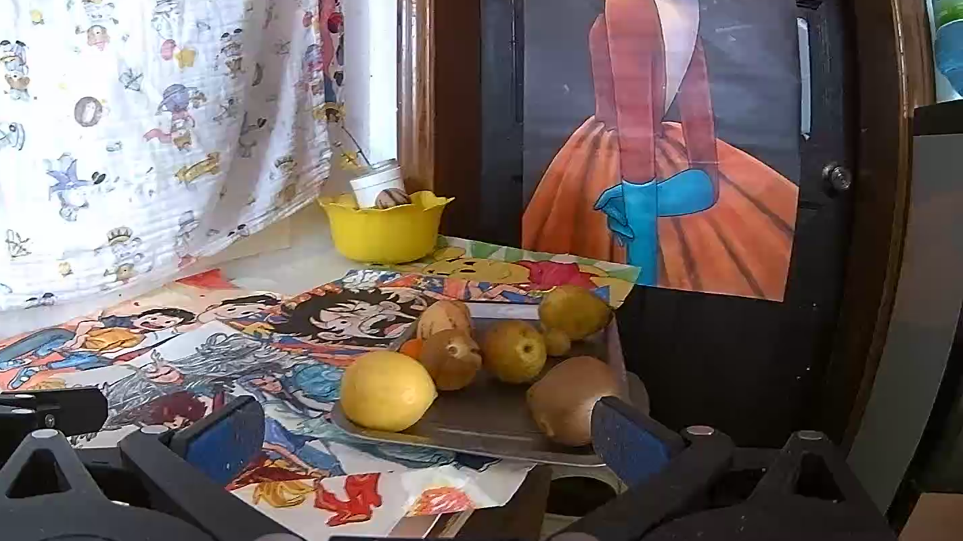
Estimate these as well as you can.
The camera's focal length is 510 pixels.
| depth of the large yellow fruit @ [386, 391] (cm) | 32.0 |
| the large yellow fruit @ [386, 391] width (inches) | 2.5 |
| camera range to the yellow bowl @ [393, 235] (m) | 0.755 |
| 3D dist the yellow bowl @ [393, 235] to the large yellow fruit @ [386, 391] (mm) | 456 |
